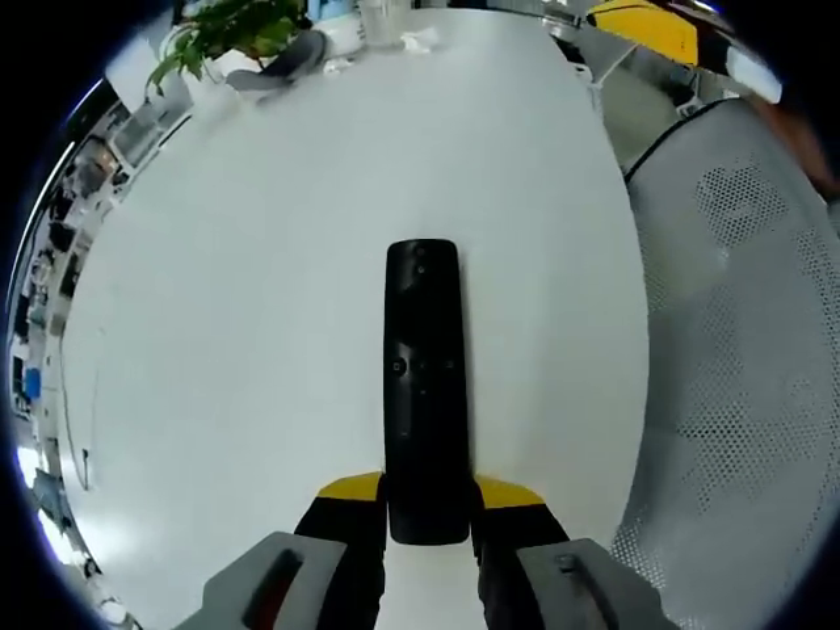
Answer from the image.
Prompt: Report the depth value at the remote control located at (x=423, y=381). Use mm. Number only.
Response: 113

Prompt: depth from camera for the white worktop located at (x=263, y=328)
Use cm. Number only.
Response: 14.8

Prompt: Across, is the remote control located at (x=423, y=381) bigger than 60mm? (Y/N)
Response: N

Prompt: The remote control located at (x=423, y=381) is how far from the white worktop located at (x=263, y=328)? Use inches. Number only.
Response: 4.3

